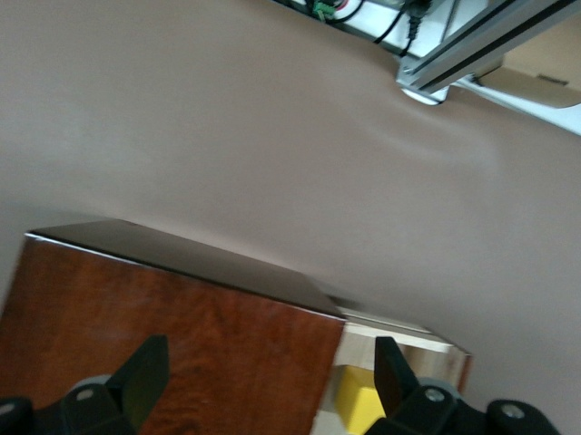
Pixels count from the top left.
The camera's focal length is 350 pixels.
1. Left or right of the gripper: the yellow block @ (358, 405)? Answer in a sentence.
Aligning the TCP with the yellow block @ (358, 405) requires a shift to the right.
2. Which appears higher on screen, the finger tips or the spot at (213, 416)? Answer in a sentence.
In the image, the finger tips appear higher than the spot at (213, 416).
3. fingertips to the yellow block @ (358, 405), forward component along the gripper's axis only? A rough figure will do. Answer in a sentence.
The fingertips would come level with the yellow block @ (358, 405) after a forward move of 17 cm.
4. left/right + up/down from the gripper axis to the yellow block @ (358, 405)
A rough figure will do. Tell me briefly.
It's 7 cm to the right and 13 cm down.
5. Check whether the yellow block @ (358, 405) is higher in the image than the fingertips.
No.
